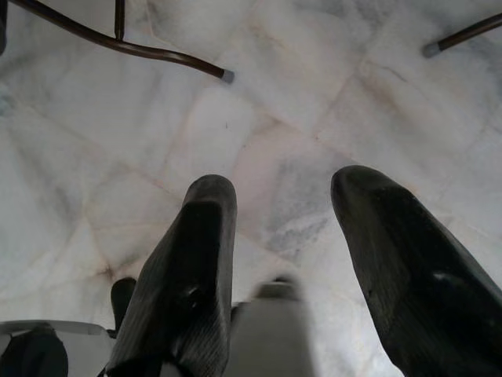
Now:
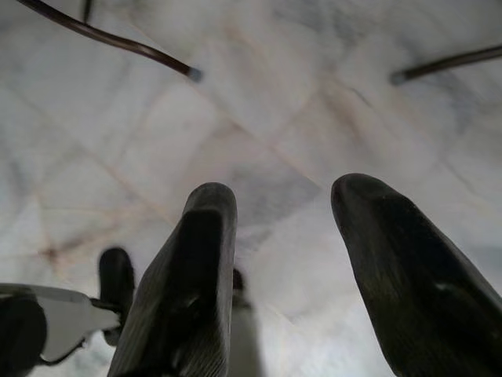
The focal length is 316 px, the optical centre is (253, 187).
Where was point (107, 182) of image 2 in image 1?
[155, 194]
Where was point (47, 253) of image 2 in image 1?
[105, 272]
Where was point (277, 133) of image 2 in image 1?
[317, 121]
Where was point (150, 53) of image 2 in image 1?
[185, 59]
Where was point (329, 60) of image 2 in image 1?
[358, 42]
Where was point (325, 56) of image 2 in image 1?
[354, 40]
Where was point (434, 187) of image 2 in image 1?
[486, 152]
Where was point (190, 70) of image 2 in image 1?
[222, 71]
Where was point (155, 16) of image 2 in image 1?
[177, 25]
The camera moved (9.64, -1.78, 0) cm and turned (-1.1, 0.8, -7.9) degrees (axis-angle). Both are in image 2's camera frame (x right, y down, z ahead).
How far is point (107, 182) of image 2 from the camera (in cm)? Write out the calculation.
Match in image 1: (155, 194)
Lens distortion: small
Corrected for the turn = (155, 194) rotated by (1.1, -0.8, 7.9) degrees = (151, 174)
Disparity in x = 151 - 107 = 44 px
Pixels from centre = 151 - 253 = -102 px
Depth = (focal length · move right - pixels from centre · move ahead) / disparity = (316 · 9.64 - (-102) · 0) / 44 = (3046.24 - 0) / 44 = 3046.24 / 44 = 69.2 cm
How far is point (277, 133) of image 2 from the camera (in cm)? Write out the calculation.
Match in image 1: (317, 121)
Lens distortion: small
Corrected for the turn = (317, 121) rotated by (1.1, -0.8, 7.9) degrees = (322, 124)
Disparity in x = 322 - 277 = 45 px
Pixels from centre = 322 - 253 = 69 px
Depth = (focal length · move right - pixels from centre · move ahead) / disparity = (316 · 9.64 - 69 · 0) / 45 = (3046.24 - 0) / 45 = 3046.24 / 45 = 67.7 cm
